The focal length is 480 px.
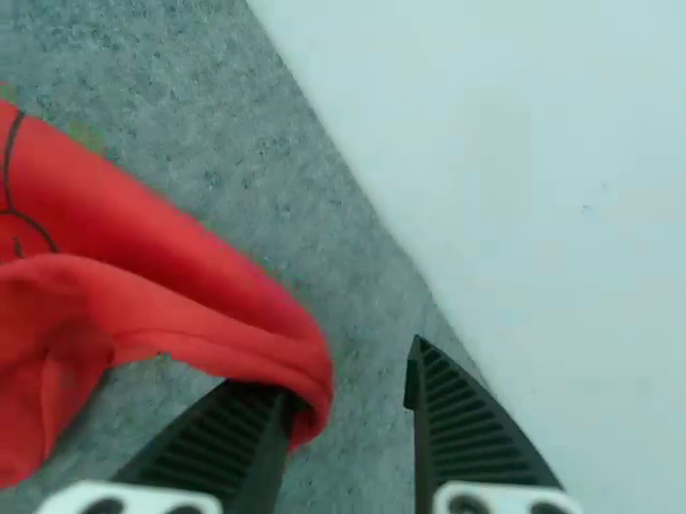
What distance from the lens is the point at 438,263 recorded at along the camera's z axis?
0.36 meters

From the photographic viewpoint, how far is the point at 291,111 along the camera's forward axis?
0.29 metres

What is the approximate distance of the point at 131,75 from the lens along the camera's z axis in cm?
23.7

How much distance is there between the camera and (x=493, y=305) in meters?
0.36

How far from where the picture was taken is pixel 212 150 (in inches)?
10.23

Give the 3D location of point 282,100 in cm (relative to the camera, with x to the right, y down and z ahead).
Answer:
(-4.3, -9.5, 29.2)

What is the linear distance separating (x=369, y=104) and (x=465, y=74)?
68 millimetres

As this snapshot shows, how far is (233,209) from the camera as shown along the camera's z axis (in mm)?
262

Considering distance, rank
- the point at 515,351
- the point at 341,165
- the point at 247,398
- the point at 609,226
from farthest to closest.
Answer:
the point at 515,351
the point at 341,165
the point at 609,226
the point at 247,398

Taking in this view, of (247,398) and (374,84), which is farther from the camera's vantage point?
(374,84)

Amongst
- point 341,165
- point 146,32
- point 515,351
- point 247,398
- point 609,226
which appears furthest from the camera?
point 515,351

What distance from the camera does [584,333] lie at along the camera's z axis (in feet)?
1.08

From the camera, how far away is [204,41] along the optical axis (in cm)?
26.5

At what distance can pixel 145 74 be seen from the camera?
0.791 feet

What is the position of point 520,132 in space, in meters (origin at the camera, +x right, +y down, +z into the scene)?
(0.096, -0.073, 0.280)

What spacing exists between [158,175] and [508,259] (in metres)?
0.23

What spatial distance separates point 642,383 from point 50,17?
1.298 ft

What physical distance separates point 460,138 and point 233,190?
143 mm

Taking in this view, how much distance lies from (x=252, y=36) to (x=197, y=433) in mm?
255

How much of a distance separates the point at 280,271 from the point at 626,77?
0.667ft

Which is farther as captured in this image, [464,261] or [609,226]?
[464,261]

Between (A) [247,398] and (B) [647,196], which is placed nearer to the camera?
(A) [247,398]

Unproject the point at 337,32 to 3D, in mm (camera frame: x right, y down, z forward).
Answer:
(-10, -140, 300)
